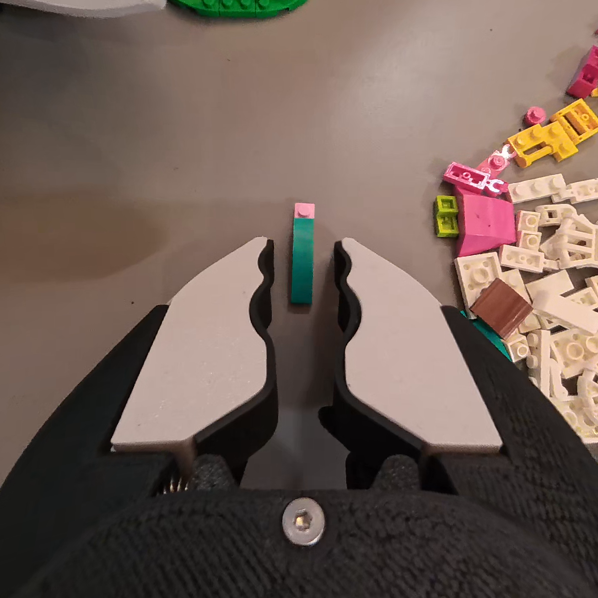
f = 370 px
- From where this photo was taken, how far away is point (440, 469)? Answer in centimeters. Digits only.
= 6
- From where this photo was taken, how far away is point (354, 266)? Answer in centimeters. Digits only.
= 11
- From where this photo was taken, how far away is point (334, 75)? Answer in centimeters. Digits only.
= 16
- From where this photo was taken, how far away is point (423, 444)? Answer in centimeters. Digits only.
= 7
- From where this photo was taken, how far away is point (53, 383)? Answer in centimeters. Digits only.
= 14
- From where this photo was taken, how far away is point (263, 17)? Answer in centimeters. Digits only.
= 16
